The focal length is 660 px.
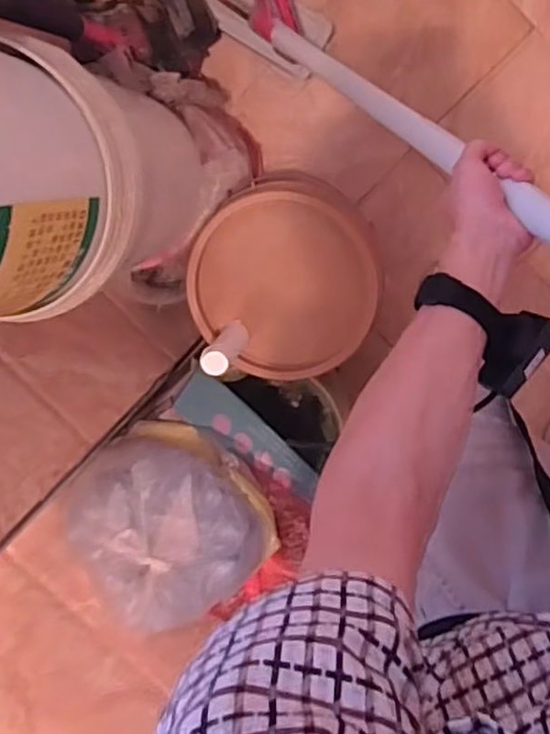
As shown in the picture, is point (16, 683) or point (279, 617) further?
point (16, 683)

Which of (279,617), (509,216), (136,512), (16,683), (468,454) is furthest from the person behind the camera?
(136,512)

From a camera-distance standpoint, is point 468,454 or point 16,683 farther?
point 16,683

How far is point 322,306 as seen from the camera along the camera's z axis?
3.390ft

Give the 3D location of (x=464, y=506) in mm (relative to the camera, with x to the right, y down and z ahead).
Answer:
(174, 123, 614)

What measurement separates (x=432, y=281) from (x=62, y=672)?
705 millimetres

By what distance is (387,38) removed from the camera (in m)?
1.183

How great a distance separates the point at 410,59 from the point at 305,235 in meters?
0.509

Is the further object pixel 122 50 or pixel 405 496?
pixel 122 50

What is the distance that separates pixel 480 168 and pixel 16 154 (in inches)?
15.31

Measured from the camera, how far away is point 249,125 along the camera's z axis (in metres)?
1.284

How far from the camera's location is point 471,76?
1199 mm

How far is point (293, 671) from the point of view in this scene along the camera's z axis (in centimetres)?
27.2

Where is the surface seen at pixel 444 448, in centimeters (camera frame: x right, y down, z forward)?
(11.3, 5.1, 44.1)

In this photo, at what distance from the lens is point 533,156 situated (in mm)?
1248

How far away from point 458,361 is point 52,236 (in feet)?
1.212

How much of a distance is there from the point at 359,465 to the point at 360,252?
610 millimetres

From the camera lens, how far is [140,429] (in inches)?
40.57

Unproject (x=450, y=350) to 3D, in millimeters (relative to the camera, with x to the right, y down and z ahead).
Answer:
(125, -13, 458)

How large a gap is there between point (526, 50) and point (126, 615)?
1.189m

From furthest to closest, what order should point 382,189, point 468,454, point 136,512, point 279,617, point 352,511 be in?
1. point 382,189
2. point 136,512
3. point 468,454
4. point 352,511
5. point 279,617

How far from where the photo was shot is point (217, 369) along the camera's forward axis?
940mm

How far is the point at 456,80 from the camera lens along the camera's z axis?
120.3 centimetres
